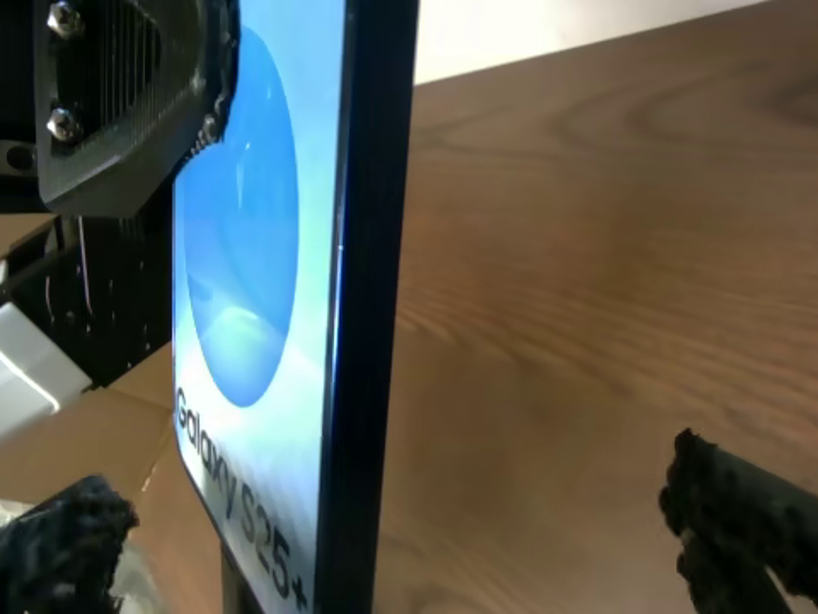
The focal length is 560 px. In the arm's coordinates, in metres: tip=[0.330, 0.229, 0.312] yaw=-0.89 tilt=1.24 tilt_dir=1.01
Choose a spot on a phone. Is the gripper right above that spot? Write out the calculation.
Phone: at (259, 290)
Where the gripper would land: (370, 507)
Gap right in the image ~ 0.015 m (as if seen from straight overhead; perspective puts the point's pixel left of the landing spot)
Gap up in the image ~ 0.016 m
Image right, in the arm's axes = (cos(yaw), sin(yaw)) = (cos(-0.89), sin(-0.89)) = (0.629, -0.777)
Image up, in the arm's axes = (-sin(yaw), cos(yaw)) = (0.777, 0.629)
Move = gap right * image right + gap up * image up = 0.015 * (0.629, -0.777) + 0.016 * (0.777, 0.629) = (0.022, -0.002) m
Goal = tip + move = (0.330, 0.229) + (0.022, -0.002) = (0.352, 0.227) m
Length of the move = sqrt(0.022**2 + (-0.002)**2) = 0.022 m
Lined up (within 0.02 m)? 0.022 >= 0.02, so no
